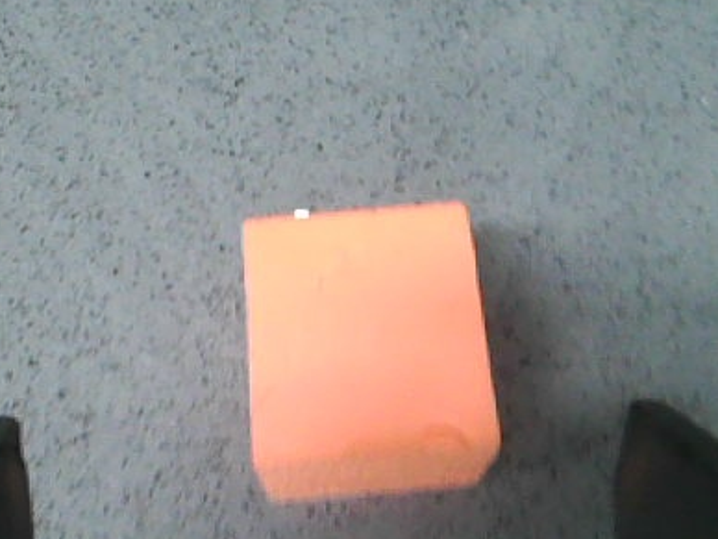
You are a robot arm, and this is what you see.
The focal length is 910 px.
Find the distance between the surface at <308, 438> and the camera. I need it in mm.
216mm, roughly.
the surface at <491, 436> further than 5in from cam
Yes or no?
yes
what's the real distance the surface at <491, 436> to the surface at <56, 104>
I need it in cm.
About 19.8cm, straight-line.
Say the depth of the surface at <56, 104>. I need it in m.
Maybe 0.320m.
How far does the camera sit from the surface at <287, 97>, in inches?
Around 12.7in.
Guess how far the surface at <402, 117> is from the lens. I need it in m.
Depth: 0.319m.
